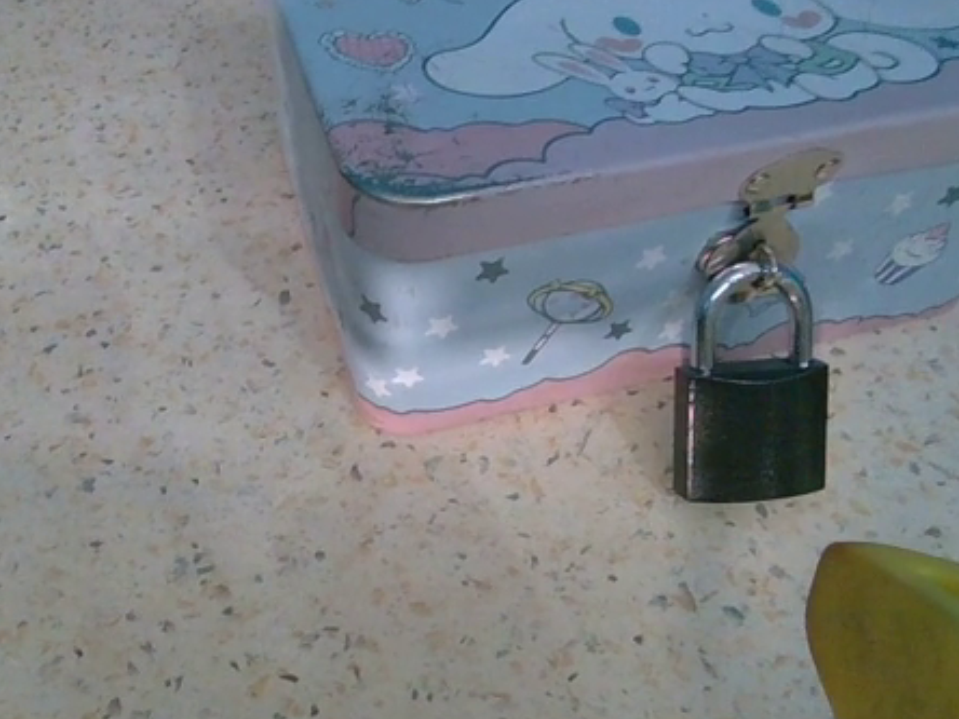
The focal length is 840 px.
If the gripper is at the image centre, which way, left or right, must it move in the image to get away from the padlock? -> Left.
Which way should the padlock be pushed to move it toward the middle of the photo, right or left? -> Left.
